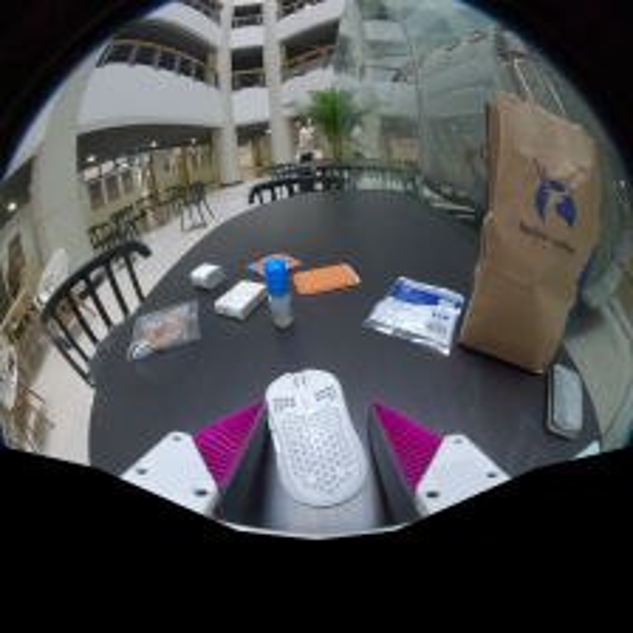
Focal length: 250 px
<question>What distance separates the small white-and-blue flat box at pixel (238, 295) from the small blue-capped bottle at pixel (278, 289) in meters? Return JSON.</question>
<answer>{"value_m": 0.093}</answer>
<question>Judging from the image, how far is the dark round tabletop at pixel (425, 382) from the surface at (154, 413) in meters? Return JSON.</question>
<answer>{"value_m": 0.278}</answer>
<question>The small blue-capped bottle at pixel (278, 289) further away than the small white-and-blue flat box at pixel (238, 295)? Return JSON.</question>
<answer>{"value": false}</answer>
<question>What distance is the dark round tabletop at pixel (425, 382) from the camera at in meters? Return JSON.</question>
<answer>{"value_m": 0.218}</answer>
